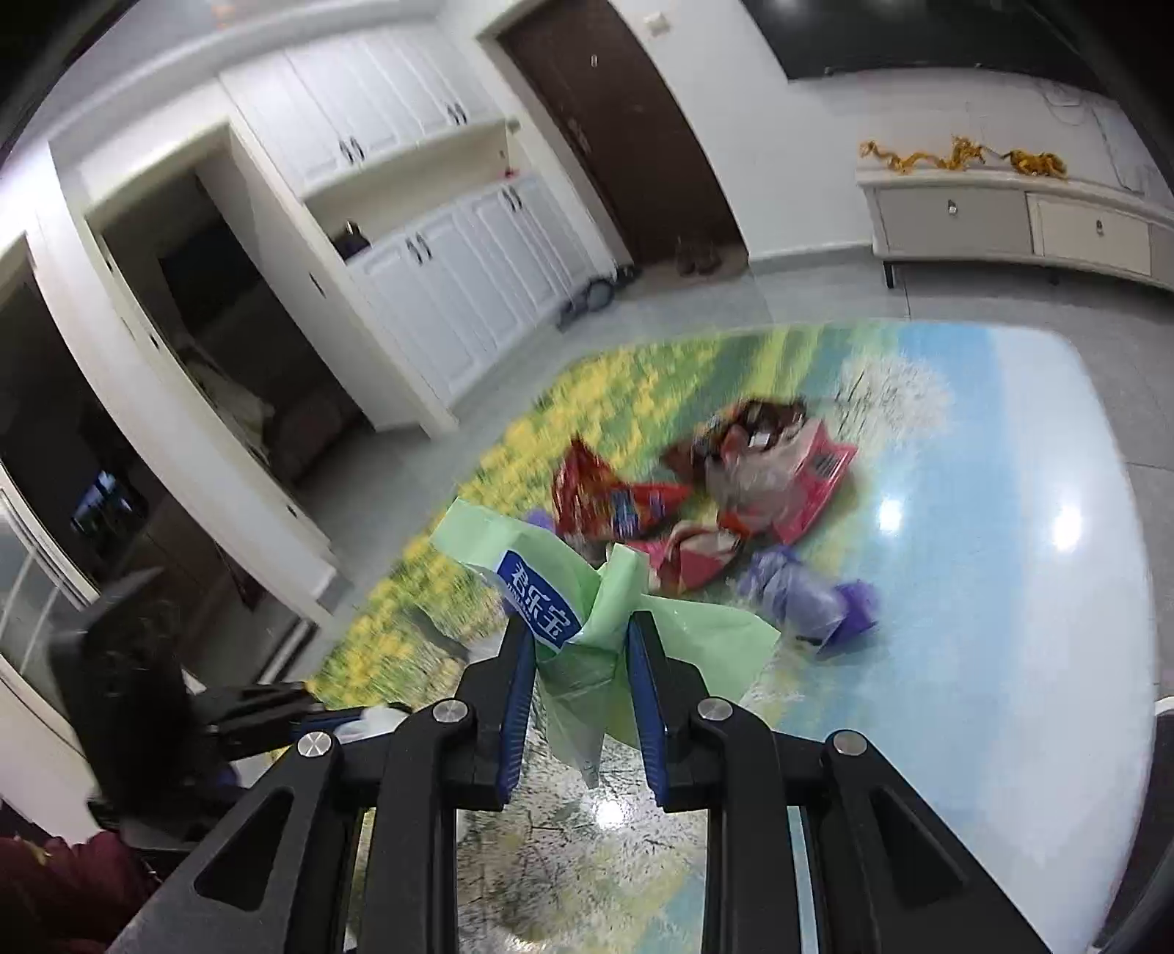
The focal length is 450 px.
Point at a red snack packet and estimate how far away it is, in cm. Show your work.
Position in the image: (596, 505)
Edge pixels: (553, 478), (653, 525)
Span in pixels = √((653 - 553)² + (525 - 478)²) = 110 px
Real span ≈ 7.1 cm
Distance = focal length · real span / span in pixels = 450 · 7.1 / 110 = 29.0 cm
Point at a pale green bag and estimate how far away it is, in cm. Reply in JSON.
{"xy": [577, 607], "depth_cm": 12.2}
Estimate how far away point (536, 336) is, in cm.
235.5
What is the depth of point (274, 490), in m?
1.522
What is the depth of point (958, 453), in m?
0.201
